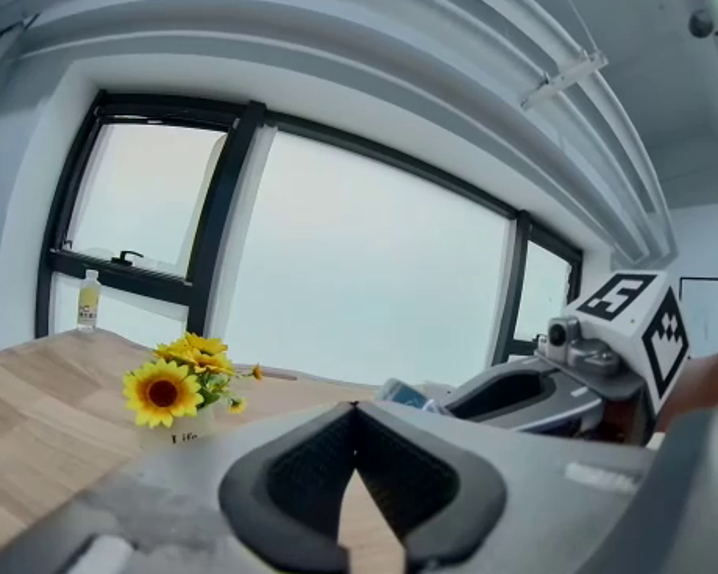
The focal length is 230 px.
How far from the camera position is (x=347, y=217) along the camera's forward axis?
1056 mm

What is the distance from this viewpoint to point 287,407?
498mm

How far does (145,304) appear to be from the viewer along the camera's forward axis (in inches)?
31.36

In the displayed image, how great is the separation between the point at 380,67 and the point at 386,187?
540mm

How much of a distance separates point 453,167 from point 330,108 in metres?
0.677

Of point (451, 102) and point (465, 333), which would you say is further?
point (465, 333)

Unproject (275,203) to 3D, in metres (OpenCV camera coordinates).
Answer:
(-0.366, -0.369, 0.961)

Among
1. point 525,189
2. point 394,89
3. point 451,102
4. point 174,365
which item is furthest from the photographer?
point 525,189

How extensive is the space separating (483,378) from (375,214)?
1.006m

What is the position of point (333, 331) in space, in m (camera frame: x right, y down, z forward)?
(-0.118, 0.207, 1.072)

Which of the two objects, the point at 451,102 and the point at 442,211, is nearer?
the point at 451,102

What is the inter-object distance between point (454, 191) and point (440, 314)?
2.237ft

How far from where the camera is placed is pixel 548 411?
111mm

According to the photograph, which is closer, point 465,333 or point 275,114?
point 275,114

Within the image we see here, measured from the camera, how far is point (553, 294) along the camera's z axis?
1503 millimetres

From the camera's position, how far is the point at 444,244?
3.988 ft

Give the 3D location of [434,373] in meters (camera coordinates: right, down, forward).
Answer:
(0.422, 0.482, 1.249)

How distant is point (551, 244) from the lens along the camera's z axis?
1430mm

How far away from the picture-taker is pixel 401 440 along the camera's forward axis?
7.3 centimetres

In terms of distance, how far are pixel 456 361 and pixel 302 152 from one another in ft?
4.509

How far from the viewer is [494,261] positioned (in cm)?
133.3

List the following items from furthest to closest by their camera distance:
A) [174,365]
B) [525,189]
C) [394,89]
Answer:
[525,189]
[394,89]
[174,365]

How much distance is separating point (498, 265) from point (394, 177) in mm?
842
